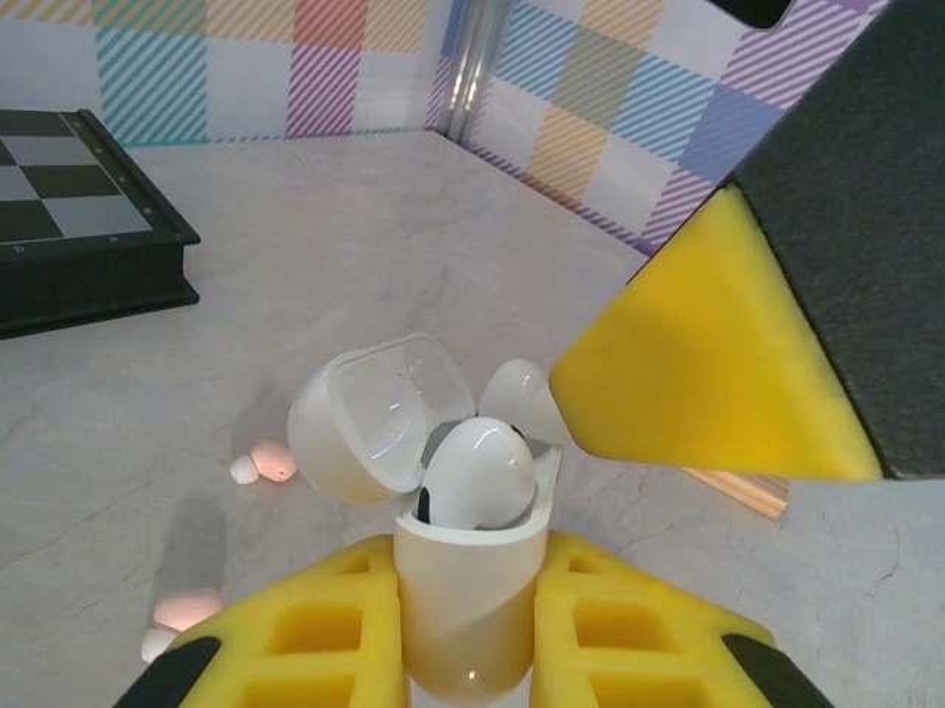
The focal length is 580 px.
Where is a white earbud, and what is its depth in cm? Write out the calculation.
Pixel: (480, 483)
Endpoints: (425, 473), (535, 473)
Size in the image = 535 - 425 = 110 px
Real size: about 1.4 cm
Distance from the camera = focal length * real size / size in the image = 580 * 1.4 / 110 = 7.4 cm
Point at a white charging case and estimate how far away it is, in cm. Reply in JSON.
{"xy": [365, 416], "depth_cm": 7.7}
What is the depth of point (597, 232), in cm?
60.9
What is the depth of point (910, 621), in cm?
29.8
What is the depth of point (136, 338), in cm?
30.0
